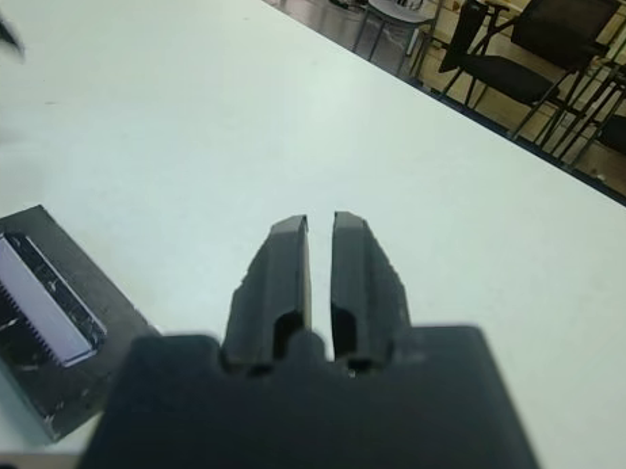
The range from the camera to the spot at (100, 292) is 199 mm.
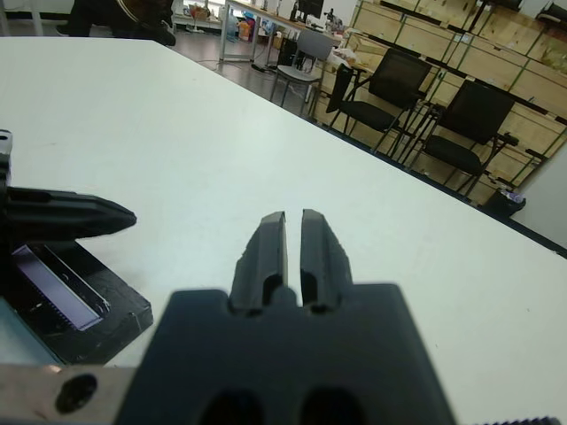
The range from the camera to the box @ (80, 311) is 162 mm.
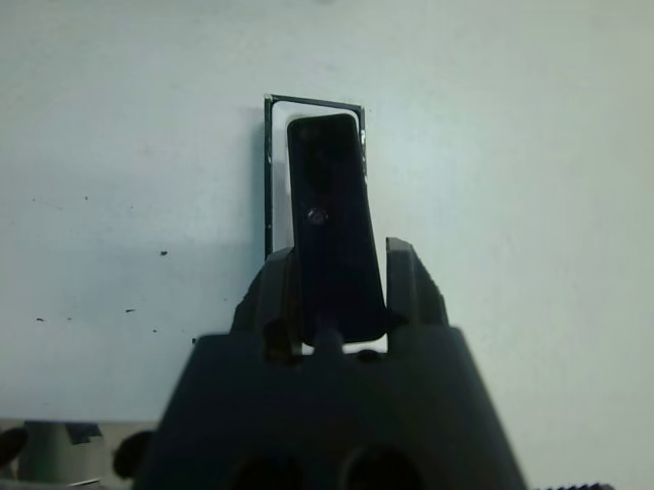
The range from the camera to the box @ (268, 174) is 141 mm.
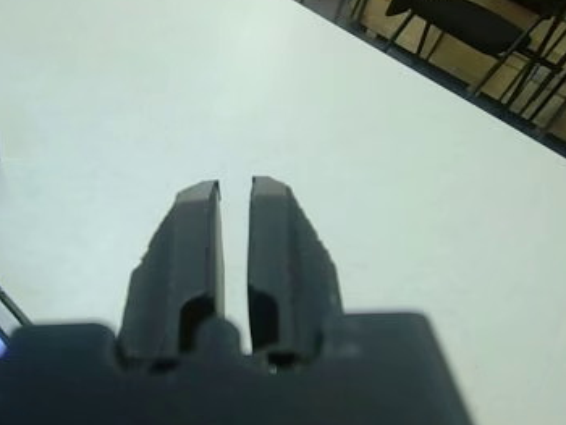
The range from the camera to the spot at (76, 15) is 443 mm.
